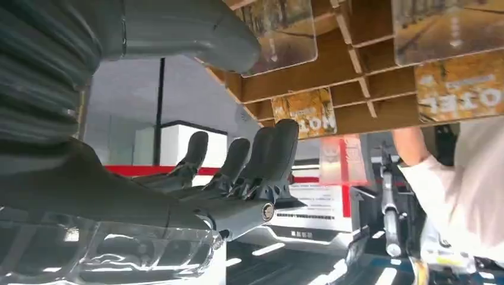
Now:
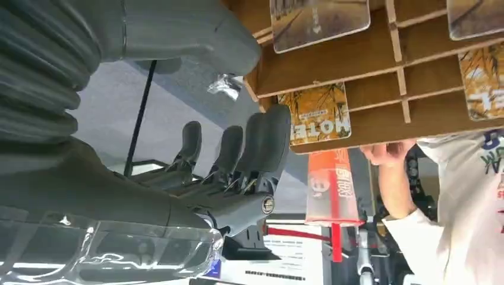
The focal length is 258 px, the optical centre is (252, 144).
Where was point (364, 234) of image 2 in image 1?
[388, 177]
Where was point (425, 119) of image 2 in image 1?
[391, 113]
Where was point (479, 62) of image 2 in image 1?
[431, 70]
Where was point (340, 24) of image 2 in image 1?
[298, 56]
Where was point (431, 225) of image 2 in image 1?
[442, 171]
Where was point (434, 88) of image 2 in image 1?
[393, 92]
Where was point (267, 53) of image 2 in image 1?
hidden
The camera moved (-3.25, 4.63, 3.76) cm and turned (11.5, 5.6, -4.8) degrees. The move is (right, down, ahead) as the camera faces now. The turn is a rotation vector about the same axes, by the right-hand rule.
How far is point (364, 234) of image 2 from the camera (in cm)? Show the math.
Match in image 1: (388, 177)
Lens distortion: small
With the camera's turn undone = (388, 177) rotated by (-11.5, -5.6, 4.8) degrees = (358, 239)
Shift in x = 358 - 364 = -6 px, too small to triangulate
Depth ~ 197.5 cm
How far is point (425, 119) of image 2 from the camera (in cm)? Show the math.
Match in image 1: (391, 113)
Lens distortion: small
With the camera's turn undone = (391, 113) rotated by (-11.5, -5.6, 4.8) degrees = (360, 175)
Shift in x = 360 - 425 = -65 px
Pixels from centre = 360 - 252 = 108 px
Depth = (focal length * move right - pixels from centre * move ahead) / shift = (258 * (-3.25) - 108 * 3.76) / (-65) = (-838.5 - 406.08) / (-65) = -1244.58 / (-65) = 19.1 cm
